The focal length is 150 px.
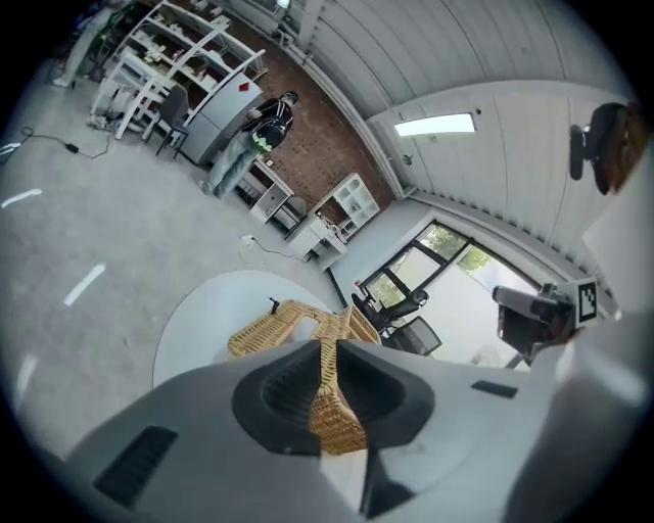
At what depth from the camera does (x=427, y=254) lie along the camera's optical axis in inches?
106.08

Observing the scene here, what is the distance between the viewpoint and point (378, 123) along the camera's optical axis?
7.631 ft

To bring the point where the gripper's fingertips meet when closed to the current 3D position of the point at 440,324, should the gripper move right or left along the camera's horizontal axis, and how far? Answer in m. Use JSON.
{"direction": "right", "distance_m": 1.681}

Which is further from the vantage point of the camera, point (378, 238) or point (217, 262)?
point (378, 238)

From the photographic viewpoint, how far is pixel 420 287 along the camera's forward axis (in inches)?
95.69

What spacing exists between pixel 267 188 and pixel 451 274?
367.8 centimetres

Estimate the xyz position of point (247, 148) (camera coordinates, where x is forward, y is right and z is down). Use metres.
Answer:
(1.492, -0.990, -1.410)

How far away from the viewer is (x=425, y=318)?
85.82 inches

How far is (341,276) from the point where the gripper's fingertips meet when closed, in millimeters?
3316

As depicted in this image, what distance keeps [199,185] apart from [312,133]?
2.208 meters

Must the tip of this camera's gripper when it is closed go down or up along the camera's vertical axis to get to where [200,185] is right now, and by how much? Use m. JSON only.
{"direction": "up", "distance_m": 1.073}

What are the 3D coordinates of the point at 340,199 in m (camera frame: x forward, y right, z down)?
(3.058, 0.234, -1.345)

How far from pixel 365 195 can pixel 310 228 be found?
146.7 cm

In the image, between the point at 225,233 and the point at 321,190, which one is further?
the point at 321,190

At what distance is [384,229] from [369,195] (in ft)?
2.721

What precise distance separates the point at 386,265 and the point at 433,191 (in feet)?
6.133

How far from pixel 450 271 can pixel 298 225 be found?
286.7 centimetres

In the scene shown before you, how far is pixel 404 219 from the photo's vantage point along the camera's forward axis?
3.134 meters

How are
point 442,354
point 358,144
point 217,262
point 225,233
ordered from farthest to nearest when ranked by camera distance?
1. point 358,144
2. point 442,354
3. point 225,233
4. point 217,262

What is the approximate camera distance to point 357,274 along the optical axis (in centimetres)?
317.5

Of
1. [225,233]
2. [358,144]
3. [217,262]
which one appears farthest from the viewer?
[358,144]

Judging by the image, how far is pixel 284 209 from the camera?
8.979ft

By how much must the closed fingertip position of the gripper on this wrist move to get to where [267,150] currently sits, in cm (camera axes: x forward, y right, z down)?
(138.0, -73.0, -137.9)

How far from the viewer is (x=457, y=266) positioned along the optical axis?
222.8 centimetres

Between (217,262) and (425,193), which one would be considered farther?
(425,193)

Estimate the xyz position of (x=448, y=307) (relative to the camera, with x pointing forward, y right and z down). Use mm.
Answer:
(2019, 1841, 676)

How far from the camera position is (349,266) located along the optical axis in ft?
11.227
